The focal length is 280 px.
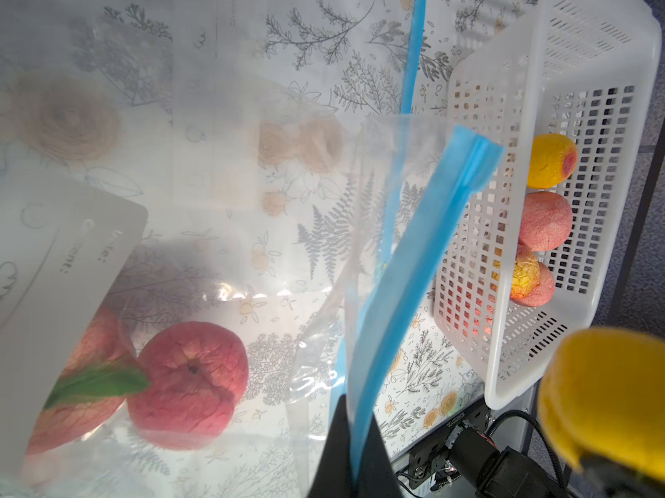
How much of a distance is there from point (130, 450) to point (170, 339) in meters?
0.09

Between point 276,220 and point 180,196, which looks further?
point 276,220

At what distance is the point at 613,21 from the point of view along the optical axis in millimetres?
231

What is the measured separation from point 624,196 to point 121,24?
1.664 ft

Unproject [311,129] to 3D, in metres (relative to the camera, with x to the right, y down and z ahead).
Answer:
(-0.016, -0.087, 0.218)

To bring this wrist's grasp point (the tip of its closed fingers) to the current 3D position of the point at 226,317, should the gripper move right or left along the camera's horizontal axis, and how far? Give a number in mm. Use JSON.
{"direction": "left", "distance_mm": 87}

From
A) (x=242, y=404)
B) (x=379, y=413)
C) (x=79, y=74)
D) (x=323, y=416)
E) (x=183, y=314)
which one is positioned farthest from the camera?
(x=379, y=413)

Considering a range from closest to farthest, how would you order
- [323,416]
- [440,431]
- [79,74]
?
[79,74]
[323,416]
[440,431]

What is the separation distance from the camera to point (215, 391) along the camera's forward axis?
179mm

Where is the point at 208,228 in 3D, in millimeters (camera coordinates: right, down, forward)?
(-84, -13, 199)

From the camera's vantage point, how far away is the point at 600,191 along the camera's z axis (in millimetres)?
336

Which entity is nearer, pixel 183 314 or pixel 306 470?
pixel 183 314

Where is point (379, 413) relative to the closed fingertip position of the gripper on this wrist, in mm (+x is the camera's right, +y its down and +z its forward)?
(52, 139, 247)

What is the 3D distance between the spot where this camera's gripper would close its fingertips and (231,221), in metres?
0.15

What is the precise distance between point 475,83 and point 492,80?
21 millimetres

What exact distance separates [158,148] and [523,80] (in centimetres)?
24.9

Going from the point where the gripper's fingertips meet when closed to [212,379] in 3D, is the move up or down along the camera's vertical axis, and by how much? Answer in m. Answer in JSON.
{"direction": "down", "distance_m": 0.026}

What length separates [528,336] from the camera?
346 millimetres

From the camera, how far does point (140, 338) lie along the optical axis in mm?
194

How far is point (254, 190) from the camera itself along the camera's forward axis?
0.682ft

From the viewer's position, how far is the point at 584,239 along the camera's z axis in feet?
1.18

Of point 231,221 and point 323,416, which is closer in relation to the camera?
point 231,221

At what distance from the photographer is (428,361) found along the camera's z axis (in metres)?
0.37

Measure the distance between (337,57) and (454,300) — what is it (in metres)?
0.24

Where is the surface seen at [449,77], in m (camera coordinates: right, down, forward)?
(0.119, -0.163, 0.276)

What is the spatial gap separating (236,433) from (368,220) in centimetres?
21.2

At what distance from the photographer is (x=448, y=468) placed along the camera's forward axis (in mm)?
440
